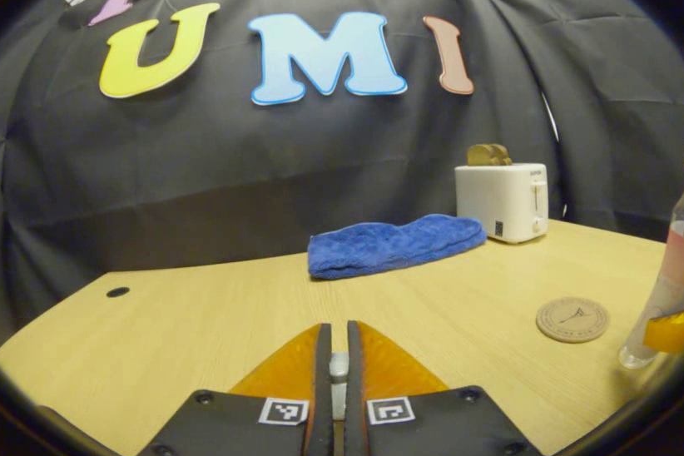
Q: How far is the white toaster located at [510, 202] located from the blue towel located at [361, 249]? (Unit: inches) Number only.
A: 12
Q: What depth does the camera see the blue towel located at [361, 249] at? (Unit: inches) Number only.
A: 20
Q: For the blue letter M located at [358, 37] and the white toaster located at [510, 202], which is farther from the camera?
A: blue letter M
